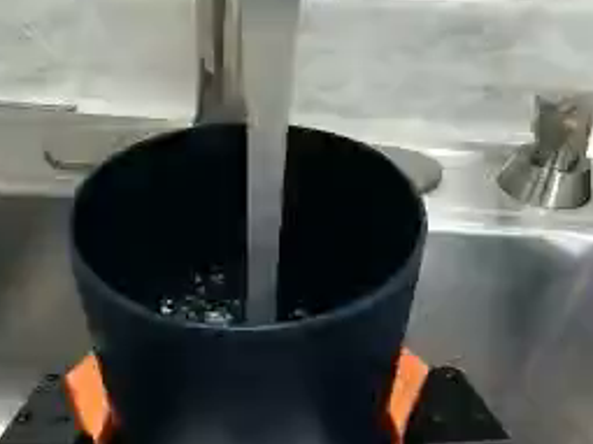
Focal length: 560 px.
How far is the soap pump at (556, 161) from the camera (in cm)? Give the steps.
Physical size ≈ 6.9 cm
Edge pixels: (535, 205), (591, 90)
Apparent size = √((591 − 535)² + (205 − 90)²) = 128 px
Distance = focal length × physical size / apparent size = 560 × 6.9 / 128 = 30.2 cm
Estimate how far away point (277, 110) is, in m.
0.12
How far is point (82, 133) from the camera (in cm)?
39.0
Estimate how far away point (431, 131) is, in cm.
40.9
